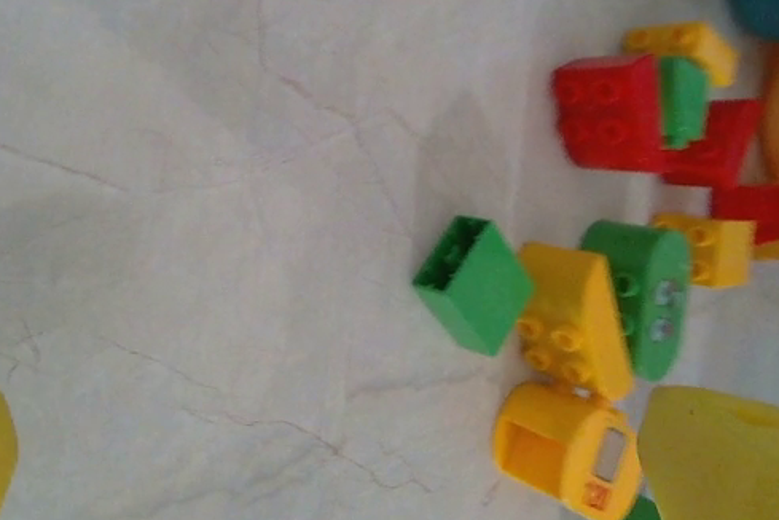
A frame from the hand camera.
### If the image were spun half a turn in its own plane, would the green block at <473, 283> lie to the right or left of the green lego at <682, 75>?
right

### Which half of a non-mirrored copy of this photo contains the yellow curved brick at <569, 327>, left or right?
right

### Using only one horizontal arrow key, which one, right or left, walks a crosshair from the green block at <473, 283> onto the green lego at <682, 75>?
right

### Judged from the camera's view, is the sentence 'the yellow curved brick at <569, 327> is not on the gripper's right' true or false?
false

